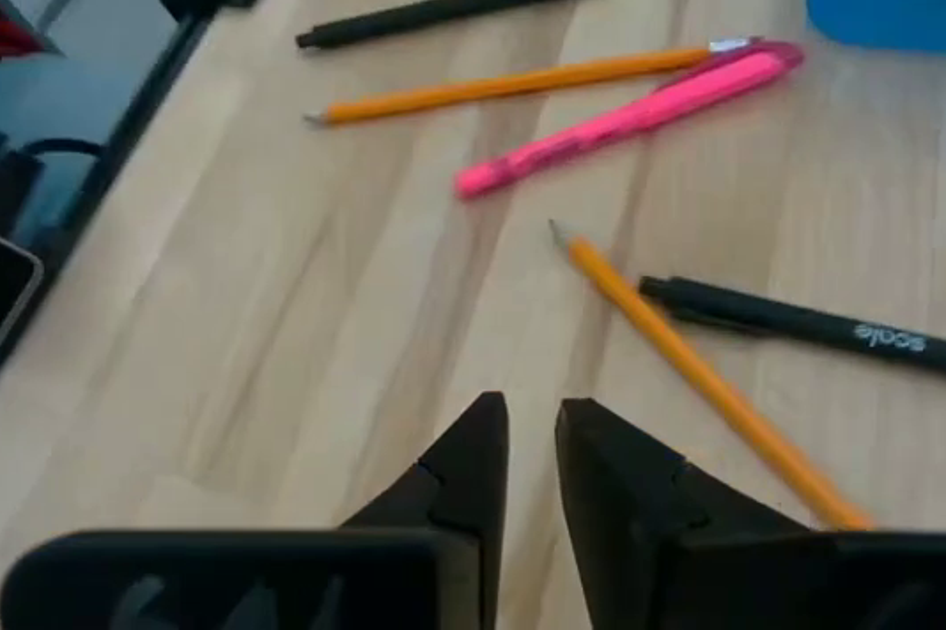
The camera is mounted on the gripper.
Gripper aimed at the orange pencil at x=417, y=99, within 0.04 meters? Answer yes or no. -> No
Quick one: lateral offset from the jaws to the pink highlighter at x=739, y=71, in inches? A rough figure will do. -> Right: 3 inches
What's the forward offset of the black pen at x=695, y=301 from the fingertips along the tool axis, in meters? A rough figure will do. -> 0.08 meters
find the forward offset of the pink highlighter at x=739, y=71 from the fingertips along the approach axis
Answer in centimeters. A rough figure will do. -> 14 centimeters
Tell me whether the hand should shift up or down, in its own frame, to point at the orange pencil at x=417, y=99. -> Up
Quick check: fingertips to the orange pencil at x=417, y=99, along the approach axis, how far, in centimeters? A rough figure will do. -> 16 centimeters
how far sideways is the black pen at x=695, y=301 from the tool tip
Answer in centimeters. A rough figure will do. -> Right: 6 centimeters
